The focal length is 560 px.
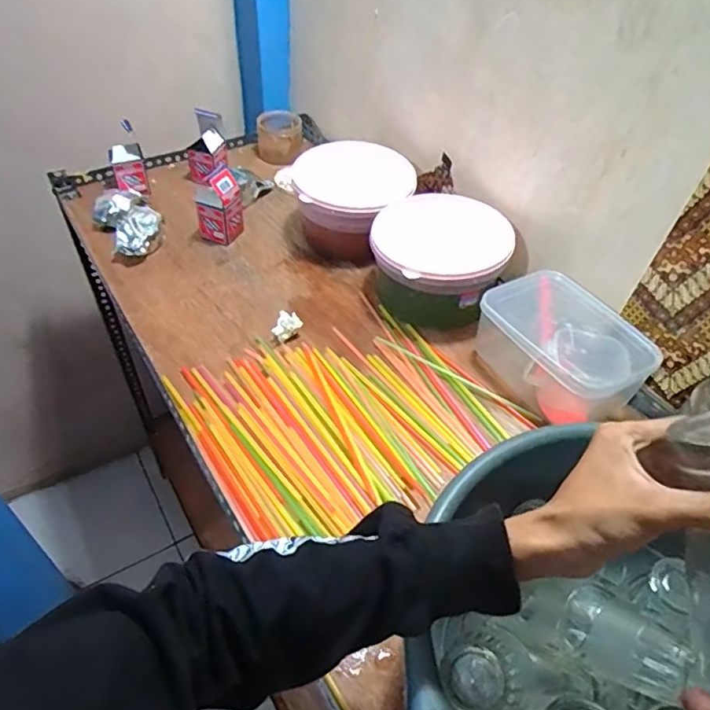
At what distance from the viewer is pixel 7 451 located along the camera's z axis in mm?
1496

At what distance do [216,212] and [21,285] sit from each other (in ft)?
1.781

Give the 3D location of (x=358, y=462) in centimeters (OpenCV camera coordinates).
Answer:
(0.3, 12.3, 62.9)

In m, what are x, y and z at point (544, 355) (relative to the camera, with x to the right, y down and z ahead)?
(0.214, 0.002, 0.635)

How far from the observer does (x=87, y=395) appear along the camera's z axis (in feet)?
4.732

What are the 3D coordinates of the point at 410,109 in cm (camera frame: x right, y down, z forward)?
(9.0, -39.5, 92.0)

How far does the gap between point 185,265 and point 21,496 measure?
116.1 centimetres

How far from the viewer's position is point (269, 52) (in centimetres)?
119.3

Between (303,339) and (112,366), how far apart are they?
2.703 ft

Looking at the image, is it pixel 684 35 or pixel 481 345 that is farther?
pixel 481 345

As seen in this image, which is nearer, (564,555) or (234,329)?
(564,555)

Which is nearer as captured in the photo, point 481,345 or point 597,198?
point 597,198

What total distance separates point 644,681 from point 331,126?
103.7 cm

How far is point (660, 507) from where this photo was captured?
10.82 inches

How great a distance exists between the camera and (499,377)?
2.500 feet

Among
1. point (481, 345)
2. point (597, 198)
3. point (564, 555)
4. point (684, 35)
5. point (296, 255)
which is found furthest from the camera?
point (296, 255)

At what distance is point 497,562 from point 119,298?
0.716 m

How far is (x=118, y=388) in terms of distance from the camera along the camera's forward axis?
1444mm

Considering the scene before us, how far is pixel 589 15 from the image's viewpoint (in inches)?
24.34

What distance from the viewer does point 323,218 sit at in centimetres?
86.9

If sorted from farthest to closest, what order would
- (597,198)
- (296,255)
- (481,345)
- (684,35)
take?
(296,255), (481,345), (597,198), (684,35)

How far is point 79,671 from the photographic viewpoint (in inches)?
10.28

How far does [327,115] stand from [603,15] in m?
0.636
